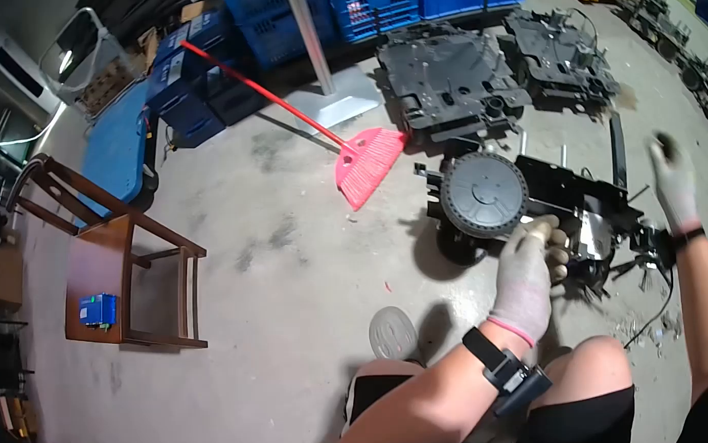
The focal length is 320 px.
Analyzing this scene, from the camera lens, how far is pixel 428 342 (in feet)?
2.79

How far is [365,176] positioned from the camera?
996 mm

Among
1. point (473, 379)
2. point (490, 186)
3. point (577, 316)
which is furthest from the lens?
point (577, 316)

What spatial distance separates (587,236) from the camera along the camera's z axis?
0.49 metres

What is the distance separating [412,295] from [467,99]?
2.050 ft

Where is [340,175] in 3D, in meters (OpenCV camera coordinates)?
(-0.045, -0.148, 1.008)

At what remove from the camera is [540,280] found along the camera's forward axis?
10.58 inches

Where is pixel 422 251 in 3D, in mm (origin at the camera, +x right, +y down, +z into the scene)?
(200, 86, 904)

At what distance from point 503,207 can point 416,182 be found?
500 millimetres

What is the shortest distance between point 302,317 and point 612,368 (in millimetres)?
827

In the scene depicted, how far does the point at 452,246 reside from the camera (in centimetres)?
85.7

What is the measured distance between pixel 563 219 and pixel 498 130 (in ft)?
1.85

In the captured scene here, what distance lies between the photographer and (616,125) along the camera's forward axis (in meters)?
0.50

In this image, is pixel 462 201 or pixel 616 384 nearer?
pixel 616 384

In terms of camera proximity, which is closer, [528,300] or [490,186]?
[528,300]

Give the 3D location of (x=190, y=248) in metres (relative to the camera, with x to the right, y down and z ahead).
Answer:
(-0.581, 0.081, 1.001)

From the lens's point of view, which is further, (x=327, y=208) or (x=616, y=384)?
(x=327, y=208)

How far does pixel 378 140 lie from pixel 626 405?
38.77 inches

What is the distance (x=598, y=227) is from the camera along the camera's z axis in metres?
0.48

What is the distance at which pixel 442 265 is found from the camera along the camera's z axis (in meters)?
0.88

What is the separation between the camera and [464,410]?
252 mm

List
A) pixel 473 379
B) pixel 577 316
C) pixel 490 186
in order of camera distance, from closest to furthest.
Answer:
pixel 473 379, pixel 490 186, pixel 577 316

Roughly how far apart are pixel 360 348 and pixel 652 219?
0.84 m
